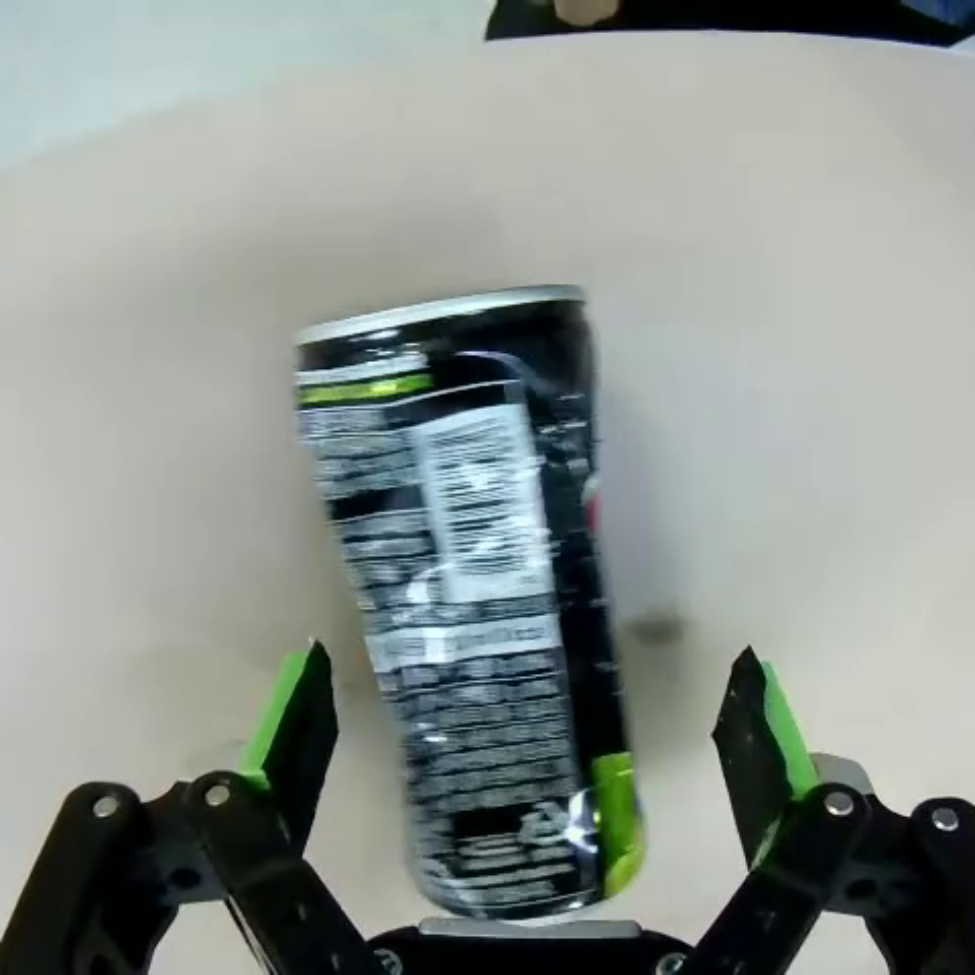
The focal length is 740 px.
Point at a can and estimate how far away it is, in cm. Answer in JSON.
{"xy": [445, 411], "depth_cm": 11.0}
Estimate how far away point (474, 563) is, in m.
0.12
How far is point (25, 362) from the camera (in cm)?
14.5
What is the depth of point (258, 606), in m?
0.16
